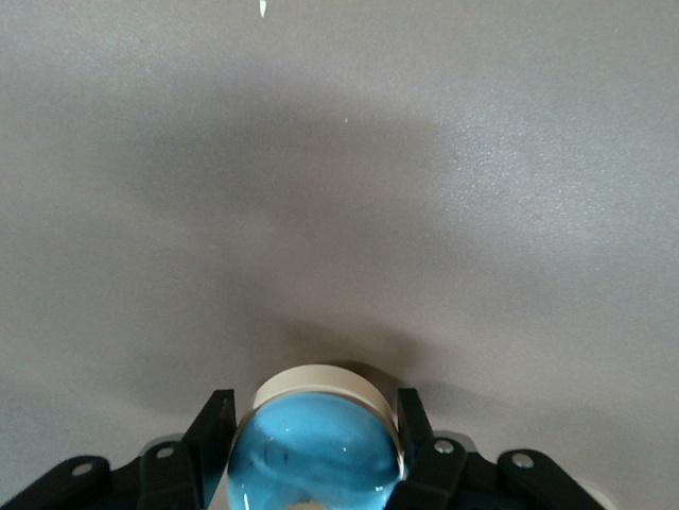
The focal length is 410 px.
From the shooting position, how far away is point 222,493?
0.587ft

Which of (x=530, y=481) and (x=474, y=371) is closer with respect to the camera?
(x=530, y=481)

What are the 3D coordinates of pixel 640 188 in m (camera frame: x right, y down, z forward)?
(0.101, -0.023, 0.138)

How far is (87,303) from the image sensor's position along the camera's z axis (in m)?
0.166

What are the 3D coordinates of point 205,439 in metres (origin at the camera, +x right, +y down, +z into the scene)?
(-0.041, 0.054, 0.121)

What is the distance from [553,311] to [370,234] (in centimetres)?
7.3

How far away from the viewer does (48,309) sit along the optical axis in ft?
0.551

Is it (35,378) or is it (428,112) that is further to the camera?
(35,378)

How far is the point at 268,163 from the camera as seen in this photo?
147 mm

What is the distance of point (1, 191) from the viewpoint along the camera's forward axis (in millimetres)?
158

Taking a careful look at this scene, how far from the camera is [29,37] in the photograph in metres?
0.144

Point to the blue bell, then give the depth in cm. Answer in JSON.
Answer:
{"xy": [318, 451], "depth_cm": 12.0}

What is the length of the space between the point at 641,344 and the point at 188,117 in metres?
0.184

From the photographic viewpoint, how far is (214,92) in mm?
143

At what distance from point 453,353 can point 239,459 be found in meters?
0.084

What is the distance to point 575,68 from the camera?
131 millimetres

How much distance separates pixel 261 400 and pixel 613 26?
0.538ft

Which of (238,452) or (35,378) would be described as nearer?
(238,452)
